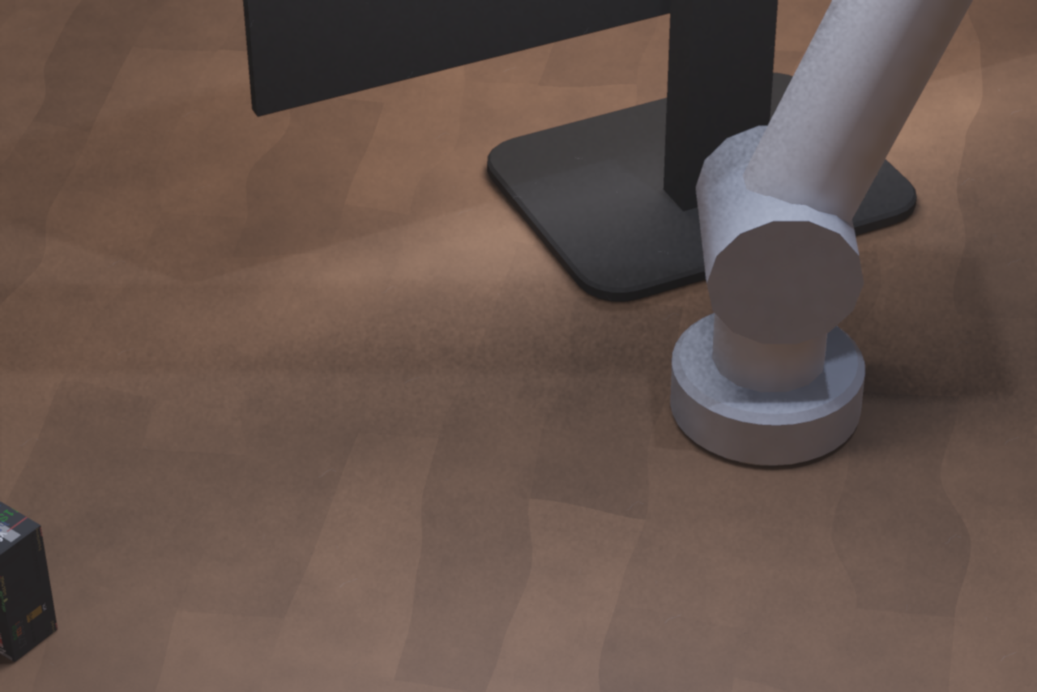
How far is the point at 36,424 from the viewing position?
132.7cm

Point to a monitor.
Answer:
[582,169]

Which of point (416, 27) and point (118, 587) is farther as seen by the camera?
point (416, 27)

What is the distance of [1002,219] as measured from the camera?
4.827 ft

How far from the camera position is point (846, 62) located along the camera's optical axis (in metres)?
1.176

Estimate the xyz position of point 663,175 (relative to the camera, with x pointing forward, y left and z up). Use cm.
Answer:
(147.3, -8.6, 10.0)

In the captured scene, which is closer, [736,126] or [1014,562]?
[1014,562]

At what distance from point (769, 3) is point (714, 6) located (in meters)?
0.036

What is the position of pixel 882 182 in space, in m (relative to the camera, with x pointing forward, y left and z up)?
(1.484, -0.216, 0.097)

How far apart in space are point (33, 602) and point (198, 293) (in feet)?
0.932

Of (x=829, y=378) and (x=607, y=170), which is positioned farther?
(x=607, y=170)

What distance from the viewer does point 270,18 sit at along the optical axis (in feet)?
4.243

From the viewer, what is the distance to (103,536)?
1258 mm

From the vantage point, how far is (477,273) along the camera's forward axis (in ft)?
4.696

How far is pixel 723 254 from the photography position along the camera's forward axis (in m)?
1.220

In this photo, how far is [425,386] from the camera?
1.351 m

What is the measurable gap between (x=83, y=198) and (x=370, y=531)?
348 millimetres

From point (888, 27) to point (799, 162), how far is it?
0.279 feet
